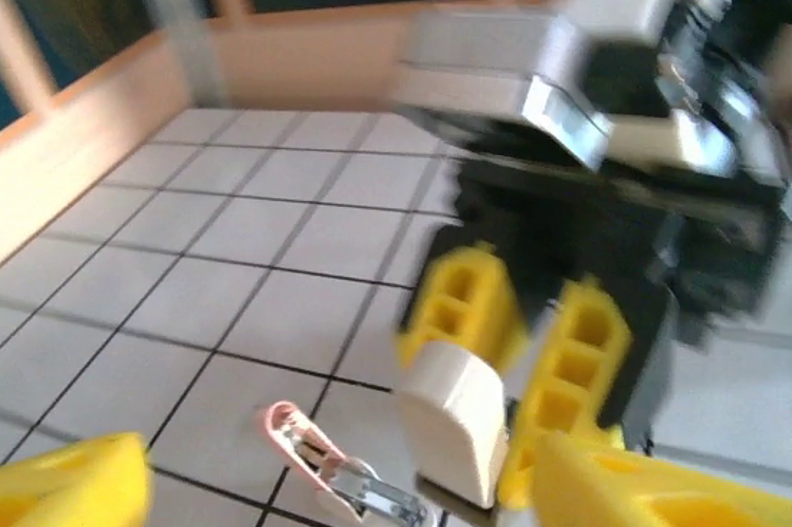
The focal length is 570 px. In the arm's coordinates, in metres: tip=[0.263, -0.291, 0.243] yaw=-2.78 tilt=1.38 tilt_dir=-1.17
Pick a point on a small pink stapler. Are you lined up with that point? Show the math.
Small pink stapler: at (394, 517)
Where the gripper would land if it went straight down: below the picture
Offset right in the picture ≈ -0.008 m
Offset up in the picture ≈ 0.103 m
Picture right, in the arm's axes = (cos(yaw), sin(yaw)) = (cos(-2.78), sin(-2.78)) = (-0.935, -0.354)
Picture up, in the arm's axes = (-sin(yaw), cos(yaw)) = (0.354, -0.935)
Move = offset right · picture right + offset up · picture up = -0.008 · (-0.935, -0.354) + 0.103 · (0.354, -0.935) = (0.044, -0.093) m
Target = tip + move = (0.263, -0.291) + (0.044, -0.093) = (0.307, -0.384) m
Length of the move = √(0.044² + (-0.093)²) = 0.103 m
Lined up (within 0.02 m)? 0.103 ≥ 0.02, so no
